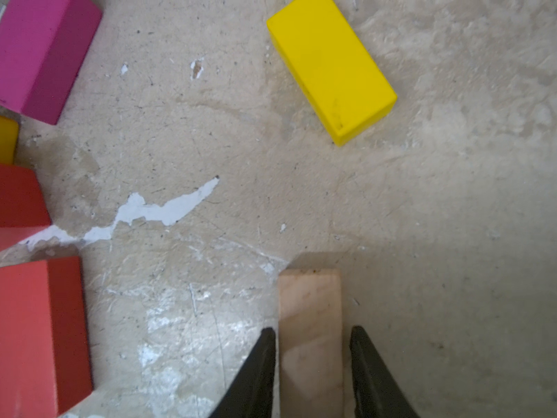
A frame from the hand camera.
end effector to the magenta block axial: 7.0 cm.
the magenta block sideways correction: Left 12.4 cm.
wrist image vertical delta from the gripper's centerline to the magenta block: Up 10.7 cm.
